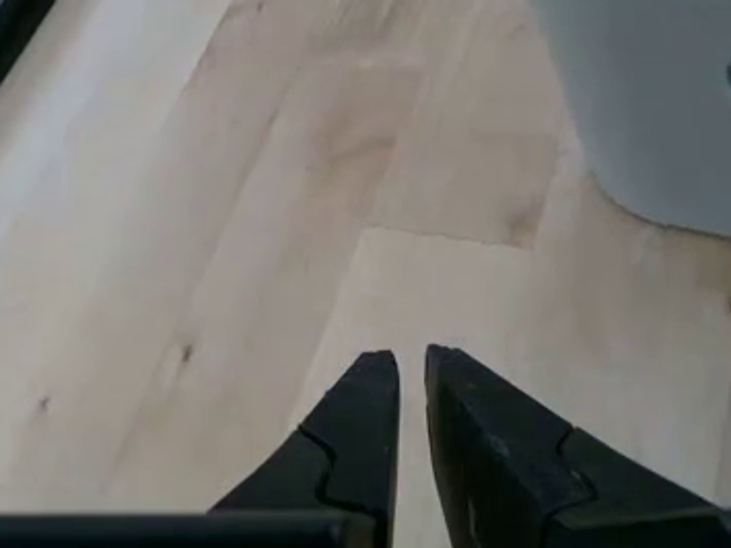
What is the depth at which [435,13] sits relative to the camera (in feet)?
0.698

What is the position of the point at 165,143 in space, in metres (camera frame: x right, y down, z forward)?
(-0.071, -0.047, 0.234)

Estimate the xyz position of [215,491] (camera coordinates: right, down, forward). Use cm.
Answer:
(-3.8, 5.5, 17.0)

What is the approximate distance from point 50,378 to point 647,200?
0.177m

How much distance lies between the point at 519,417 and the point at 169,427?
12.9cm

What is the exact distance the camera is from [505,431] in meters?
0.076

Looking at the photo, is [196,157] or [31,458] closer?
[31,458]

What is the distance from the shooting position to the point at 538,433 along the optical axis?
0.075 meters

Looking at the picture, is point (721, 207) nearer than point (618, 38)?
No

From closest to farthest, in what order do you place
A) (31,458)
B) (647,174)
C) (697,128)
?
(697,128) → (647,174) → (31,458)

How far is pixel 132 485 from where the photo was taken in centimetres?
17.9

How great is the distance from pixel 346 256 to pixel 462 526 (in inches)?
4.14

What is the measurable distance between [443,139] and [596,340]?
0.072 m

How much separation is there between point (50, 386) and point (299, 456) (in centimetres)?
16.4

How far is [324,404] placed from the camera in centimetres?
8.3

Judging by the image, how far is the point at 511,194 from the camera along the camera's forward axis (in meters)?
0.173

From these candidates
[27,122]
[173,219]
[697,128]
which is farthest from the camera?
[27,122]

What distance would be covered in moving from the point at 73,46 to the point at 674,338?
0.869ft

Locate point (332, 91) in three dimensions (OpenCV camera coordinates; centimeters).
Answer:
(-1.1, -5.9, 21.5)

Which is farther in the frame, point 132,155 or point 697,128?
point 132,155

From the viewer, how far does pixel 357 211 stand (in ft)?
0.625

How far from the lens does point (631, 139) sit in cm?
12.7

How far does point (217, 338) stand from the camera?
0.625ft
